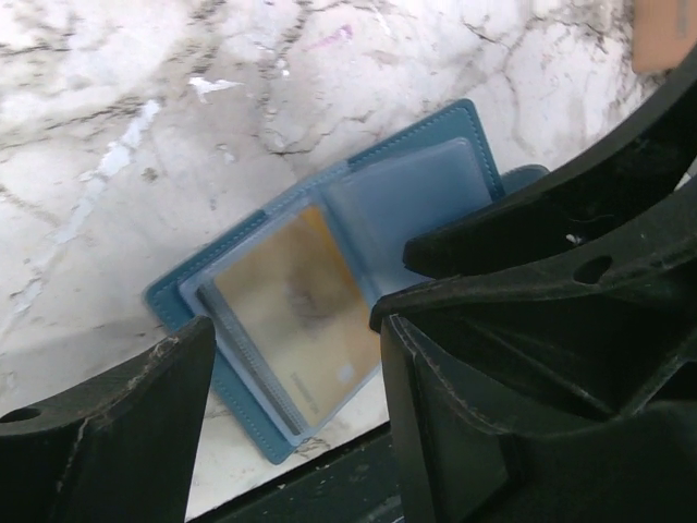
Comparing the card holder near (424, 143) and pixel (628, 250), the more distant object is the card holder near (424, 143).
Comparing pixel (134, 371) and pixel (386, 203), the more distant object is pixel (386, 203).
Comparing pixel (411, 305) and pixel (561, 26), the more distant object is pixel (561, 26).
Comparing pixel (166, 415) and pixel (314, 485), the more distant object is pixel (314, 485).
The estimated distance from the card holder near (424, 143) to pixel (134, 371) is 0.15m.
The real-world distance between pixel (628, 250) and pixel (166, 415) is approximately 0.11m.
